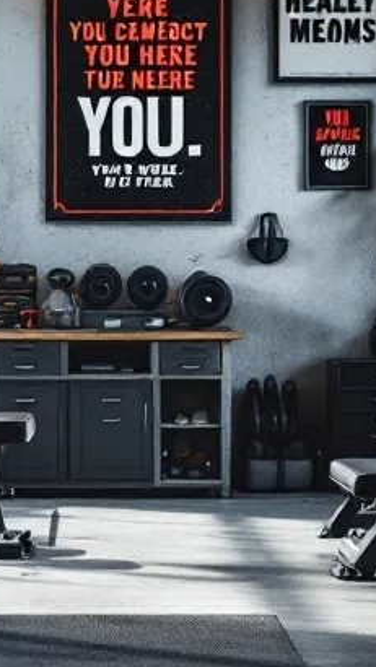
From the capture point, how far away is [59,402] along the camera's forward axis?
8.70m

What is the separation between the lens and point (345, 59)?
932cm

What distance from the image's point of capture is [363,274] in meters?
9.40

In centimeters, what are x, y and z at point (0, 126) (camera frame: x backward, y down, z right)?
(-925, -119, -108)

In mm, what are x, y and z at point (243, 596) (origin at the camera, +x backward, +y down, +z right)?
(-6030, 956, 199)

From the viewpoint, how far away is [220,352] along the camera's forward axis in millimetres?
8744

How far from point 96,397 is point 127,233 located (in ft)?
3.70

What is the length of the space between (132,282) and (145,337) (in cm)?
60

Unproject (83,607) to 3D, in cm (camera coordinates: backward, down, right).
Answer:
(-575, 96, -37)

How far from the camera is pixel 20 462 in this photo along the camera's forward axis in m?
8.67

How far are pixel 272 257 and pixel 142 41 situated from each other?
1450 millimetres

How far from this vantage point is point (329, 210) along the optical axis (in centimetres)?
937

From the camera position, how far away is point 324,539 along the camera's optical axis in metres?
7.26

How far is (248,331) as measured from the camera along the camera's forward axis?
938cm

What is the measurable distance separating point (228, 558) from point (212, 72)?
3422 millimetres

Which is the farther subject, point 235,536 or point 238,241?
point 238,241

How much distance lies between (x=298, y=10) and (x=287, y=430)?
240 centimetres

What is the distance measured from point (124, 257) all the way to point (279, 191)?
967 millimetres

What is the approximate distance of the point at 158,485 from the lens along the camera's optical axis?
8731mm
